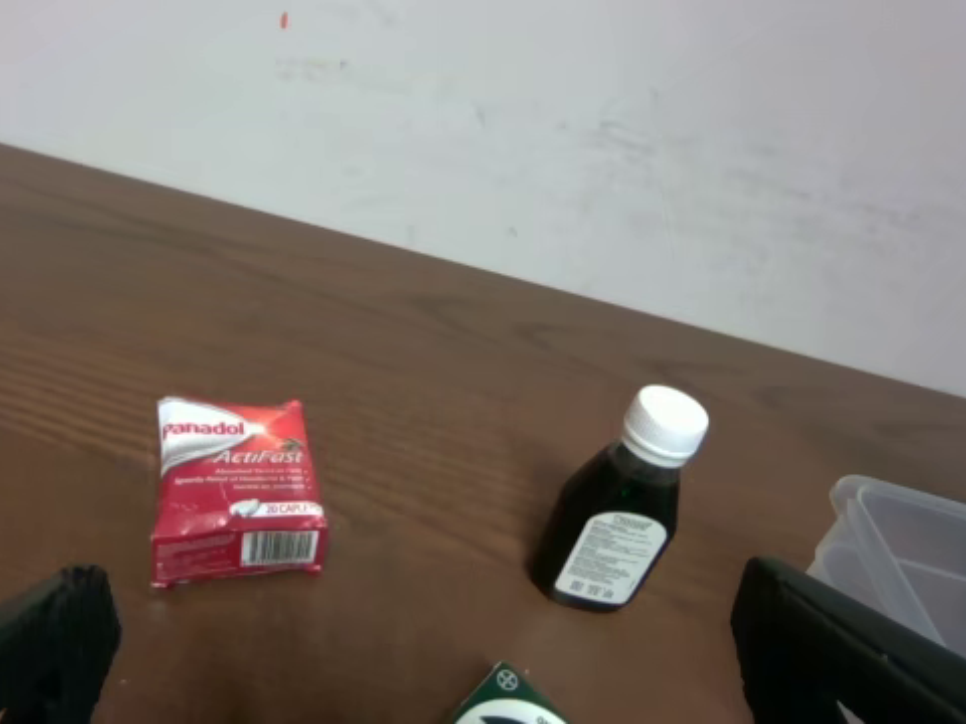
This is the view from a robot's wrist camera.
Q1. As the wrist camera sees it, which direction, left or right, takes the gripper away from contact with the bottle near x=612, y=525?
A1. Left

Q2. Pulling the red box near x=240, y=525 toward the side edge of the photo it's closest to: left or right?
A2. Left

